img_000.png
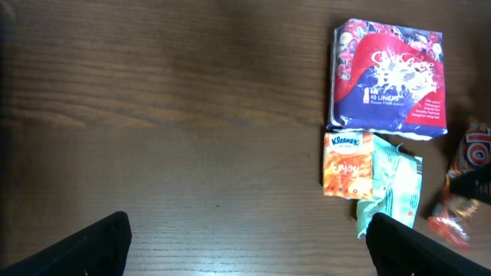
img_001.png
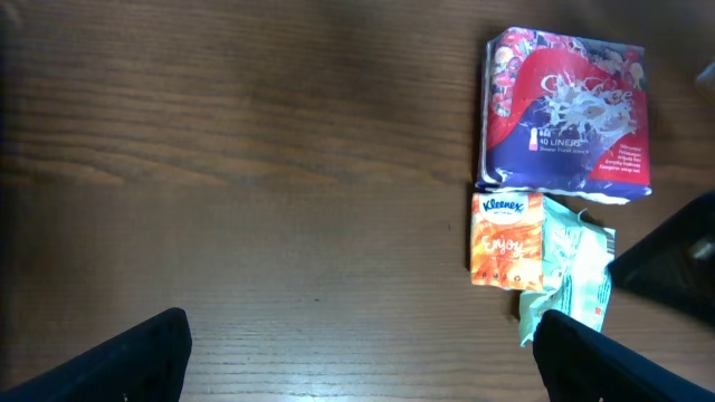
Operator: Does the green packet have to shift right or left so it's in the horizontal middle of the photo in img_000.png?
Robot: left
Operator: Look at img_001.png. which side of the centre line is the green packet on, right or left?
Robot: right
